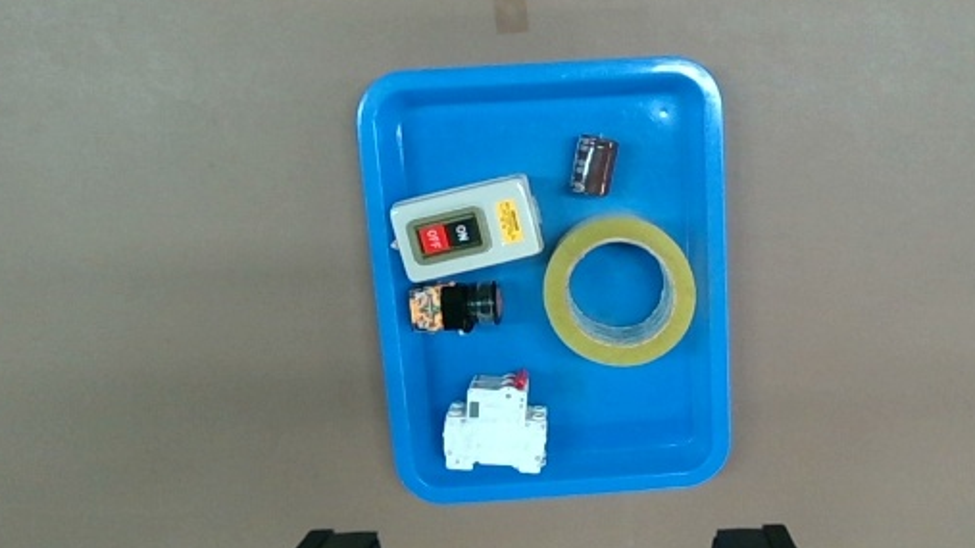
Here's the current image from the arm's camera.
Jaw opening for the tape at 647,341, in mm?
109 millimetres
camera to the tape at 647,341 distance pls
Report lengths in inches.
21.7 inches
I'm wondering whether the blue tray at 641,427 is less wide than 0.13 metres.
no
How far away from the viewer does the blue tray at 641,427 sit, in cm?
61.7 centimetres
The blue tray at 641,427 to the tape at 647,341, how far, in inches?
4.0 inches
